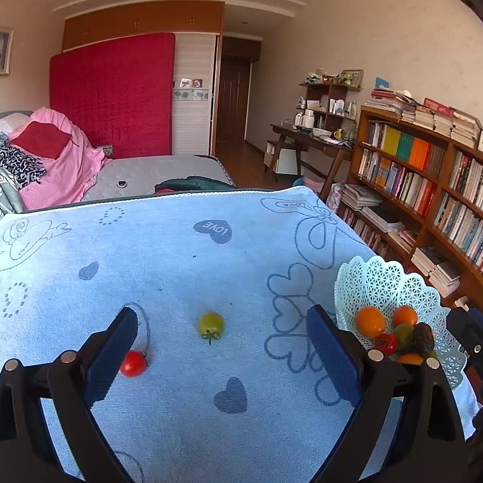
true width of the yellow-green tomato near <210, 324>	2.9 cm.
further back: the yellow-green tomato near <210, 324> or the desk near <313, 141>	The desk.
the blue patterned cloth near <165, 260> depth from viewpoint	32.3 cm.
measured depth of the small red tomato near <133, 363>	17.6 cm.
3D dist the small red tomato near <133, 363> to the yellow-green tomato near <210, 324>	8.5 cm.
